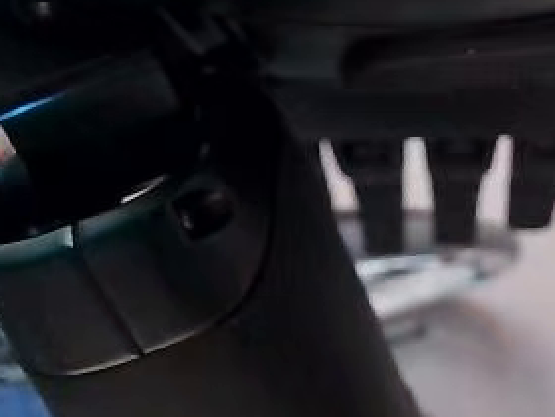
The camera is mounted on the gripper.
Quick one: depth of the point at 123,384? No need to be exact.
6 cm
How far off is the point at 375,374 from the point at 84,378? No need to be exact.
3 cm
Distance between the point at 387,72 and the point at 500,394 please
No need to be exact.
70 cm
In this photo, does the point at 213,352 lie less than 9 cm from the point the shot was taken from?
yes
